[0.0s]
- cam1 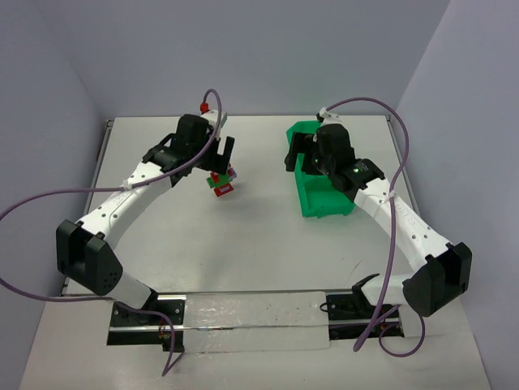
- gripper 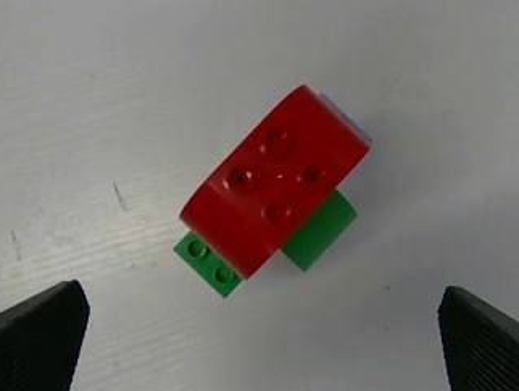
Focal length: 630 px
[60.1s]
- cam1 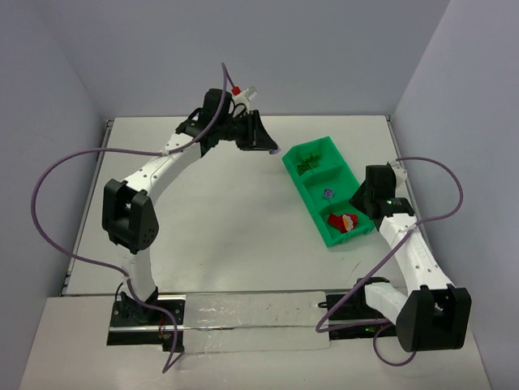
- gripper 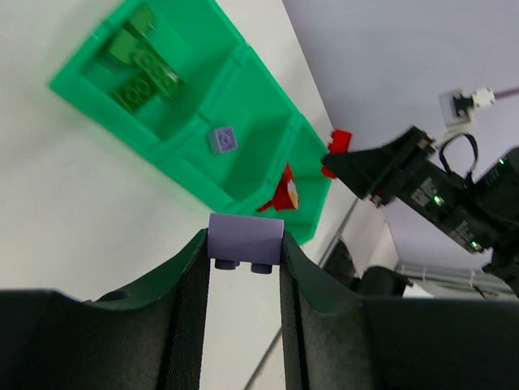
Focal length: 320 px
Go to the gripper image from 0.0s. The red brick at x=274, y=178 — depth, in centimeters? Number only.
20
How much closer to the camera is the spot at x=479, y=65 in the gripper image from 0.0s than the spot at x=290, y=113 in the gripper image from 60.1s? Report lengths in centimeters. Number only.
8
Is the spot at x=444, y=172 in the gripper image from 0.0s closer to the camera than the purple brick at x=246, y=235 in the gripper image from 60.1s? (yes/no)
No
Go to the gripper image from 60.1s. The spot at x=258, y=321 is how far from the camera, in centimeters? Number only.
49
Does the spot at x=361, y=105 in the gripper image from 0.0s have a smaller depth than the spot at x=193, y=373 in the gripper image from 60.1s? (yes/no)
No
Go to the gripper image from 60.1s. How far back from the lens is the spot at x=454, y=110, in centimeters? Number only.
34
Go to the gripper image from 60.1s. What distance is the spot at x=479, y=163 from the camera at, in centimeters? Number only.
60
